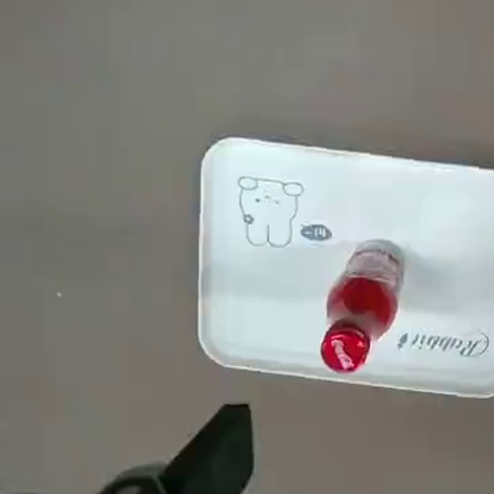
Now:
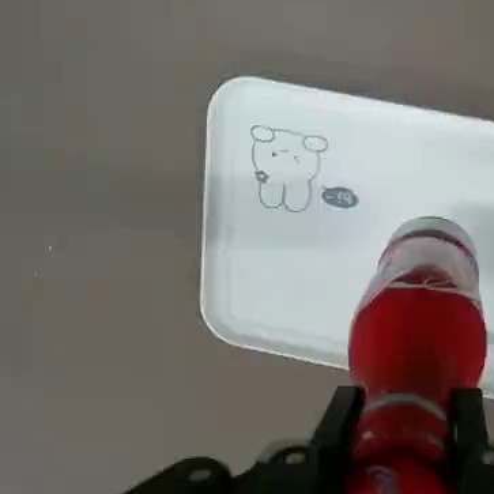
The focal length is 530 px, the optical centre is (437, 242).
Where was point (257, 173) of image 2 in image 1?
[245, 216]
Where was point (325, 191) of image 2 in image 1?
[303, 228]
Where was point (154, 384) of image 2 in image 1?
[158, 411]
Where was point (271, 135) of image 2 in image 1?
[255, 184]
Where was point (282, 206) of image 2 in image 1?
[267, 243]
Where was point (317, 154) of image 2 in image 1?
[295, 197]
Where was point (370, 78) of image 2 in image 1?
[335, 133]
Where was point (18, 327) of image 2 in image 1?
[30, 370]
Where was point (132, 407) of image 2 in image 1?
[138, 435]
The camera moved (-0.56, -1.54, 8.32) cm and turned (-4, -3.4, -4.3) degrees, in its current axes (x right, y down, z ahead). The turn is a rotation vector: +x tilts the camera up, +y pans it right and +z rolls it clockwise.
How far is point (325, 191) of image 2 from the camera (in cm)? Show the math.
Same point in image 1: (303, 228)
Lens distortion: small
With the camera's turn undone = (303, 228) rotated by (4, 3.4, 4.3) degrees = (338, 183)
Shift in x = 338 - 325 = 13 px
Pixels from centre = 338 - 437 = -99 px
Depth = (focal length * move right - pixels from centre * move ahead) / shift = (530 * (-0.56) - (-99) * 8.32) / 13 = (-296.8 - (-823.68)) / 13 = 526.88 / 13 = 40.5 cm
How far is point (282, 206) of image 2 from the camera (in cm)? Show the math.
Same point in image 1: (267, 243)
Lens distortion: small
With the camera's turn undone = (267, 243) rotated by (4, 3.4, 4.3) degrees = (302, 195)
Shift in x = 302 - 282 = 20 px
Pixels from centre = 302 - 437 = -135 px
Depth = (focal length * move right - pixels from centre * move ahead) / shift = (530 * (-0.56) - (-135) * 8.32) / 20 = (-296.8 - (-1123.2)) / 20 = 826.4 / 20 = 41.3 cm
